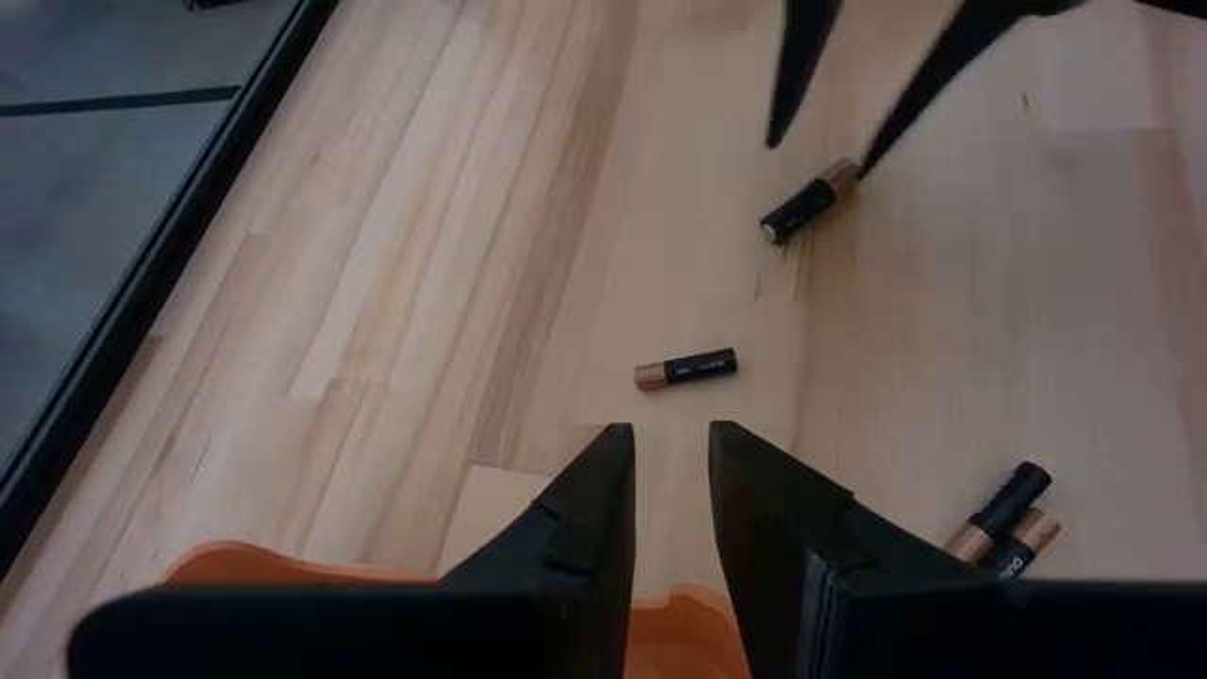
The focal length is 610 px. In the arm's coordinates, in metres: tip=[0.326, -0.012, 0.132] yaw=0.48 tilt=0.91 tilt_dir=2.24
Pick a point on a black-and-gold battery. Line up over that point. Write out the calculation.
Black-and-gold battery: at (713, 364)
Spot straight below the gripper: (724, 582)
Error right in the picture ≈ 0.005 m
Error up in the picture ≈ 0.083 m
Picture right, in the arm's axes = (cos(yaw), sin(yaw)) = (cos(0.48), sin(0.48)) = (0.887, 0.462)
Picture up, in the arm's axes = (-sin(yaw), cos(yaw)) = (-0.462, 0.887)
Move = error right * picture right + error up * picture up = 0.005 * (0.887, 0.462) + 0.083 * (-0.462, 0.887) = (-0.034, 0.076) m
Target = tip + move = (0.326, -0.012) + (-0.034, 0.076) = (0.292, 0.064) m
Distance to move = sqrt((-0.034)^2 + 0.076^2) = 0.083 m
Lined up before the move (within 0.02 m)? 0.083 >= 0.02, so no
